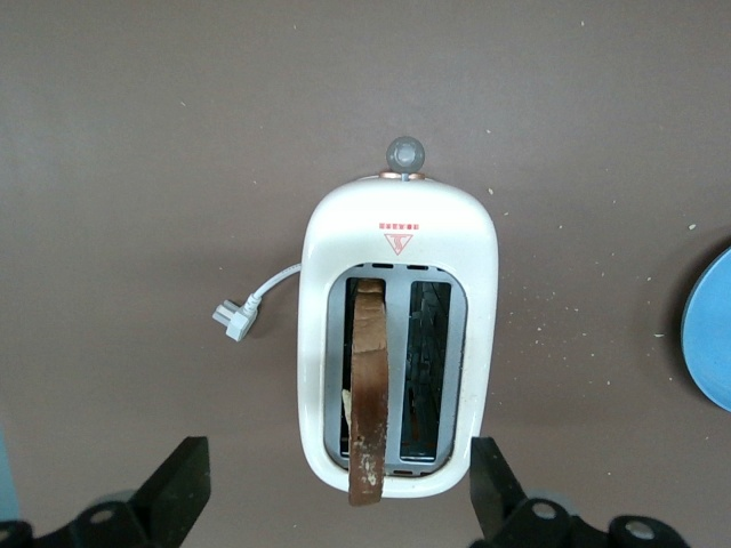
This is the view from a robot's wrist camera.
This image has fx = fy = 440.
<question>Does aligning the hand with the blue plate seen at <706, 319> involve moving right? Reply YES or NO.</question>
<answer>YES</answer>
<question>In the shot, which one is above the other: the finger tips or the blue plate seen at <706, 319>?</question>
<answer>The blue plate seen at <706, 319> appears above the finger tips in the shot.</answer>
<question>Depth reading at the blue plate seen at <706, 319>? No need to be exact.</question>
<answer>It's 427 mm away.</answer>
